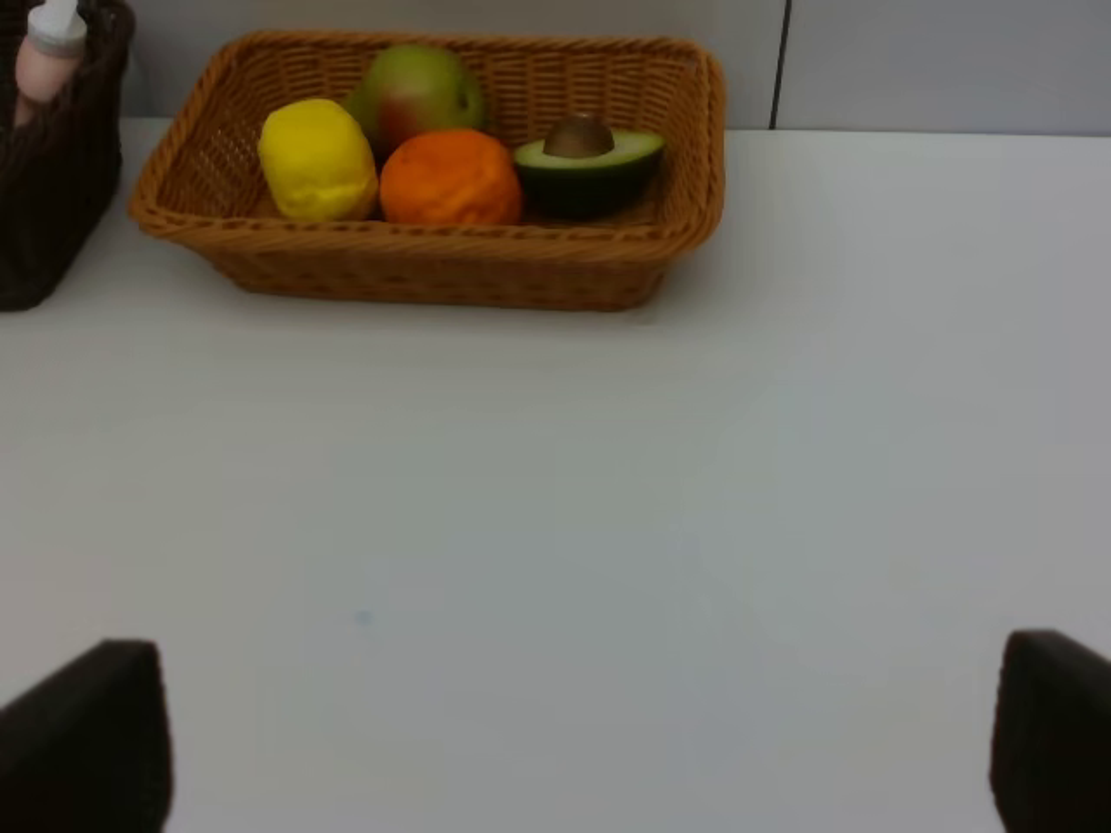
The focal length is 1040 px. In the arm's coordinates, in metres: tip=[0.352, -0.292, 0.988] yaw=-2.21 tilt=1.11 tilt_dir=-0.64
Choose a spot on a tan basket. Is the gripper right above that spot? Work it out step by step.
Tan basket: at (436, 268)
Where the gripper would land: below the picture
Gap right in the picture ≈ -0.064 m
Gap up in the picture ≈ 0.355 m
Picture right, in the arm's axes = (cos(yaw), sin(yaw)) = (cos(-2.21), sin(-2.21)) = (-0.597, -0.803)
Picture up, in the arm's axes = (-sin(yaw), cos(yaw)) = (0.803, -0.597)
Move = gap right * picture right + gap up * picture up = -0.064 * (-0.597, -0.803) + 0.355 * (0.803, -0.597) = (0.323, -0.161) m
New position = tip + move = (0.352, -0.292) + (0.323, -0.161) = (0.675, -0.453) m
Length of the move = sqrt(0.323^2 + (-0.161)^2) = 0.361 m
Lined up (within 0.02 m)? 0.361 >= 0.02, so no
